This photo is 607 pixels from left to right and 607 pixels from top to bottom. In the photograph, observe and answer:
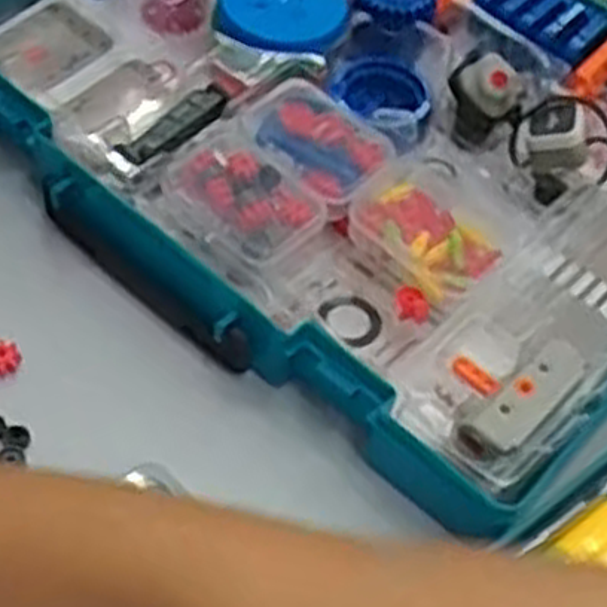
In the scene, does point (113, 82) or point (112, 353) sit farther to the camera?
point (113, 82)

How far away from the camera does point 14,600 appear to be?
23.9 cm

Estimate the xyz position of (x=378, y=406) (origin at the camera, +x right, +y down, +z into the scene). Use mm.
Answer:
(28, 39, 430)

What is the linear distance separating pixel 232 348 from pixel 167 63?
0.18 m

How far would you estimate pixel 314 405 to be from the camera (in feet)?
1.53

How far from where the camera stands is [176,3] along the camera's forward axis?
0.56m

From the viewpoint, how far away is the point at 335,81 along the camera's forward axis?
55.1 centimetres

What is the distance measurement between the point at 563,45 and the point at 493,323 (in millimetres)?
149

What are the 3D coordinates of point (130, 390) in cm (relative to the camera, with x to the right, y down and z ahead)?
(-7.6, 3.8, 49.2)

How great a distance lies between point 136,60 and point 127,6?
41 millimetres

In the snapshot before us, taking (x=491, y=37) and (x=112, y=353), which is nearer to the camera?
(x=112, y=353)

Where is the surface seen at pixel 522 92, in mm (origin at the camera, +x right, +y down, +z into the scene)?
(99, -96, 526)

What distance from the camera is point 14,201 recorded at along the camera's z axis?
0.51 metres

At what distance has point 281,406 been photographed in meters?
0.47

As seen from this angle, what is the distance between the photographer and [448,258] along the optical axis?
19.13 inches

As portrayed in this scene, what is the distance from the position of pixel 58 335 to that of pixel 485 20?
25.4cm

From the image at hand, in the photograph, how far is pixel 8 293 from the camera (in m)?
0.51

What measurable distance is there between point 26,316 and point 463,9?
10.52 inches

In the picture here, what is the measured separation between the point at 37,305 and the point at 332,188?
5.57 inches

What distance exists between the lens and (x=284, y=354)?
1.468 ft
